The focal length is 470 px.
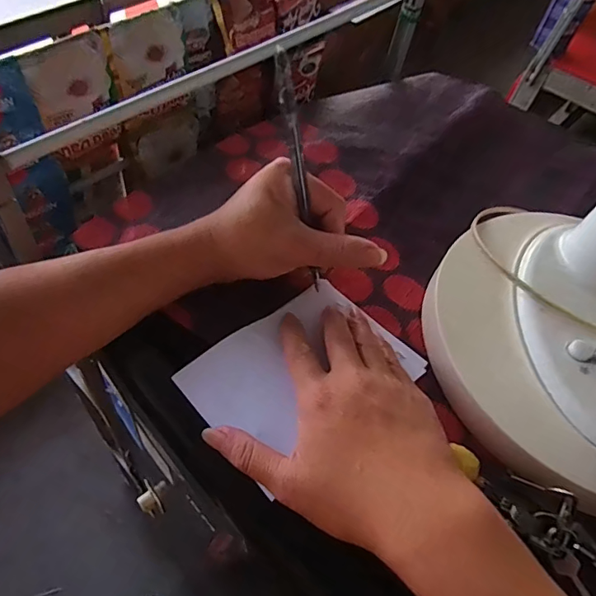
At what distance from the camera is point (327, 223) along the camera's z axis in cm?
33.9

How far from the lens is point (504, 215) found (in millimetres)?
431

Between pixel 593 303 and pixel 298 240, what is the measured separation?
23.1 centimetres

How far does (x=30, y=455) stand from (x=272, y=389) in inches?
57.09

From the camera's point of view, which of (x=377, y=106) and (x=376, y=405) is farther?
(x=377, y=106)

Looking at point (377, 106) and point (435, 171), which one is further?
point (377, 106)

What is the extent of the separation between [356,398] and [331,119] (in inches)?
14.64

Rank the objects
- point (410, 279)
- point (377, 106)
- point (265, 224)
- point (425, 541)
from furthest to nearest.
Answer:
point (377, 106)
point (410, 279)
point (265, 224)
point (425, 541)

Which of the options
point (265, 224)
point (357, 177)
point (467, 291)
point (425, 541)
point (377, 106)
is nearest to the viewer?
point (425, 541)

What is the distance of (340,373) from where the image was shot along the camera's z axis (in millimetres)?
288

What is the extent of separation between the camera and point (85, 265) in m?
0.305

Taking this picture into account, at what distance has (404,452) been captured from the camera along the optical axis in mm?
249

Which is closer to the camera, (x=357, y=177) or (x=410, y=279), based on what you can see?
(x=410, y=279)

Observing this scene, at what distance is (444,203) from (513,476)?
267mm

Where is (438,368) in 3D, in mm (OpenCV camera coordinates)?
(101, 53, 355)

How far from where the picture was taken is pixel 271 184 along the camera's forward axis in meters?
0.330

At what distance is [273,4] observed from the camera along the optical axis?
22.21 inches

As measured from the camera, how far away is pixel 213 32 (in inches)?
20.68

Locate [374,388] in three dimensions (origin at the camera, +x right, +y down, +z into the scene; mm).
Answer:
(44, 54, 278)

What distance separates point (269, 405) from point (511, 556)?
0.151 m

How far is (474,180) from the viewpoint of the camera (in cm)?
51.6

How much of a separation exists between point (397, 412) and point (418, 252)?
199 millimetres

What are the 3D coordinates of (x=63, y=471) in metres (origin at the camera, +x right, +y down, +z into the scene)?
(-0.767, 0.568, 1.420)
